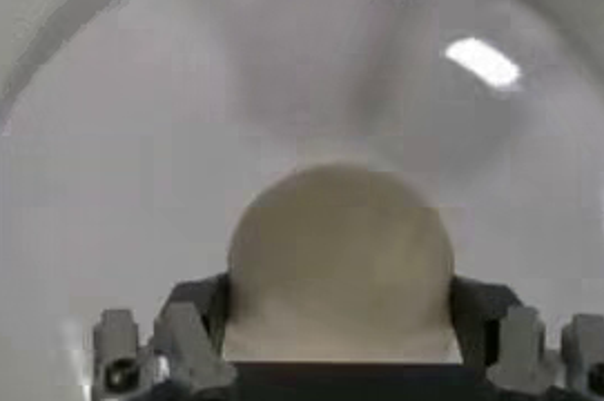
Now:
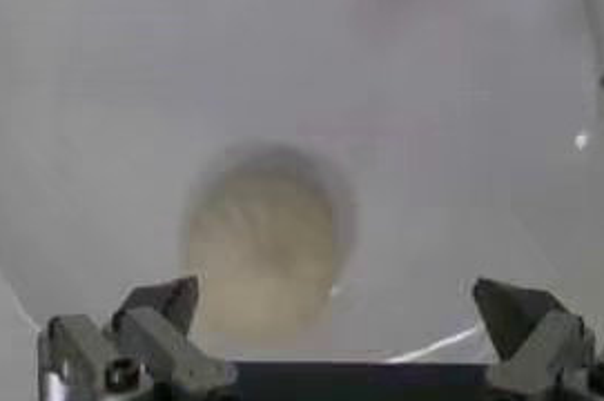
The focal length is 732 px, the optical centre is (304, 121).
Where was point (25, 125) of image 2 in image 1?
[28, 299]
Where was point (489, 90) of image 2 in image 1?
[541, 278]
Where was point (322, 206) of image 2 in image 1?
hidden
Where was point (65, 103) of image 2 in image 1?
[75, 274]
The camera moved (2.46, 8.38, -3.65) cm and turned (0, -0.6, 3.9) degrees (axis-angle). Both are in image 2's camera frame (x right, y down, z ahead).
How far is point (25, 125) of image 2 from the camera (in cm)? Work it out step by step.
Same point in image 1: (28, 299)
Lens distortion: small
Corrected for the turn = (28, 299) rotated by (0, 0.6, -3.9) degrees = (49, 316)
Disparity in y = 316 - 125 = 191 px
Pixels from centre = 316 - 121 = 195 px
Depth = (focal length * move down - pixels from centre * move ahead) / disparity = (732 * 8.38 - 195 * (-3.65)) / 191 = (6134.16 - (-711.75)) / 191 = 6845.91 / 191 = 35.8 cm
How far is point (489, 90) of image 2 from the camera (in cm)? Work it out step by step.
Same point in image 1: (541, 278)
Lens distortion: small
Corrected for the turn = (541, 278) rotated by (0, 0.6, -3.9) degrees = (560, 262)
Disparity in y = 262 - 90 = 172 px
Pixels from centre = 262 - 121 = 141 px
Depth = (focal length * move down - pixels from centre * move ahead) / disparity = (732 * 8.38 - 141 * (-3.65)) / 172 = (6134.16 - (-514.65)) / 172 = 6648.81 / 172 = 38.7 cm
